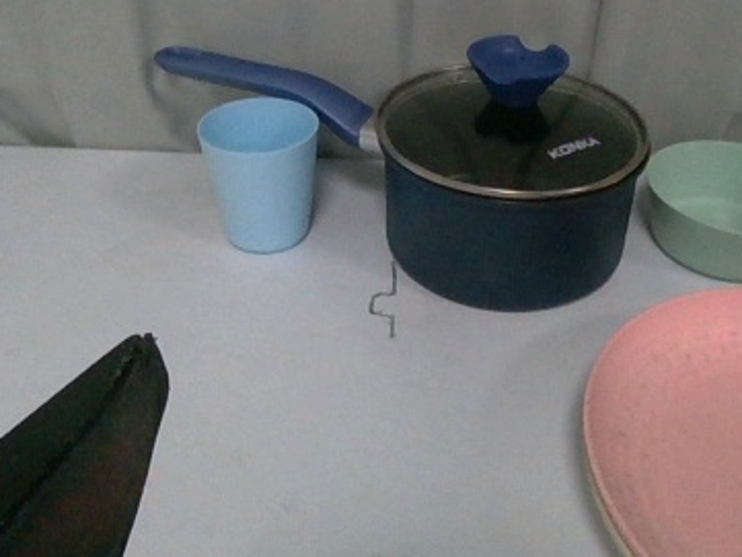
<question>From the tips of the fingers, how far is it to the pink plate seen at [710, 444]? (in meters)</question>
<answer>0.355 m</answer>
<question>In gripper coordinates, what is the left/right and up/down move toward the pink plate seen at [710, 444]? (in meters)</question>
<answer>0.142 m right; 0.252 m down</answer>
